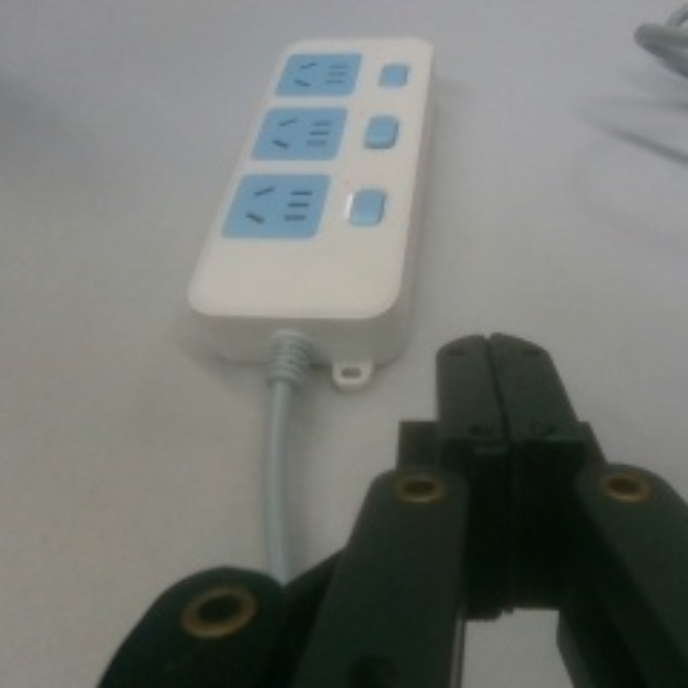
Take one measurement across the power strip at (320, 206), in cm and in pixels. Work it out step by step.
Actual size ≈ 7.1 cm
Endpoints: (226, 197), (417, 217)
Apparent size = √((417 − 226)² + (217 − 197)²) = 192 px
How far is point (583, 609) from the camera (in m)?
0.072
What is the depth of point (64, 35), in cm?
36.4
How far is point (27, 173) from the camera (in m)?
0.290
